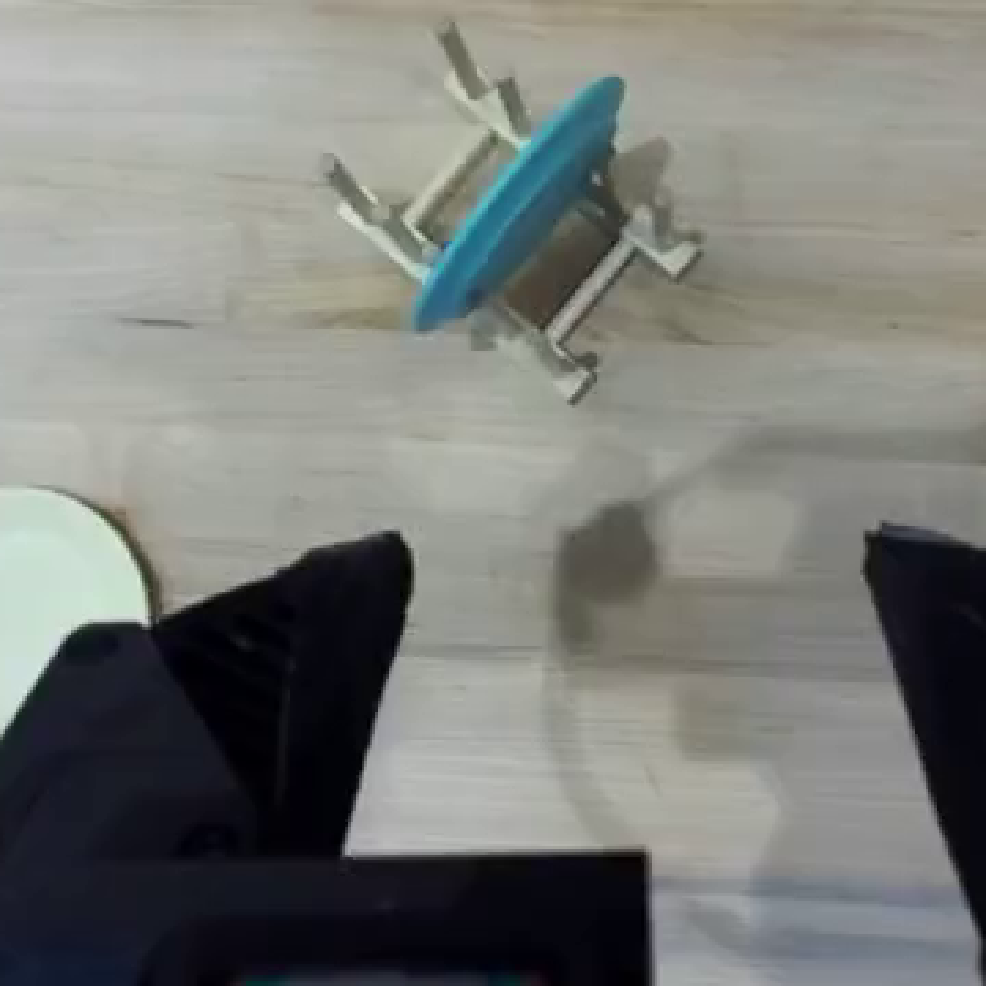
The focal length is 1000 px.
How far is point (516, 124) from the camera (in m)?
0.416
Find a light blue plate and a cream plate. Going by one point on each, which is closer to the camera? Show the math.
Light blue plate: pixel (538, 190), depth ≈ 31.1 cm
Cream plate: pixel (12, 573), depth ≈ 42.0 cm
Depths: 31.1 < 42.0
Closer to the camera: light blue plate
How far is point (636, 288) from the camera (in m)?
0.420
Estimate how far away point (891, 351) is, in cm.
41.4
